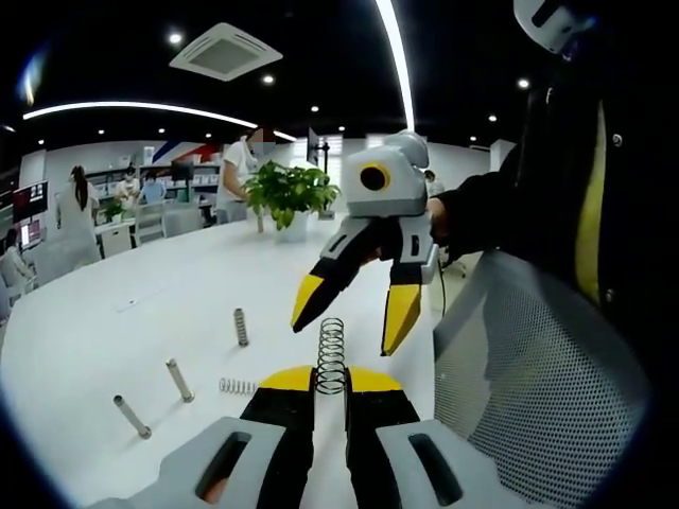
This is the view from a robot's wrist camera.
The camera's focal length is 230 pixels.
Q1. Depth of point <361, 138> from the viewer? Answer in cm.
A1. It's roughly 514.1cm from the lens.

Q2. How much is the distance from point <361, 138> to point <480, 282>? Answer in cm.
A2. Roughly 588.2cm in a straight line.

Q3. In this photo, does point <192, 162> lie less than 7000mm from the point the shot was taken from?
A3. yes

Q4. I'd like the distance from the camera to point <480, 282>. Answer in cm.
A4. Somewhere near 28.7cm.

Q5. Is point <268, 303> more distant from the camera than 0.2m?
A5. yes

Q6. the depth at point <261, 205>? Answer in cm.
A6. 86.6cm from the camera.

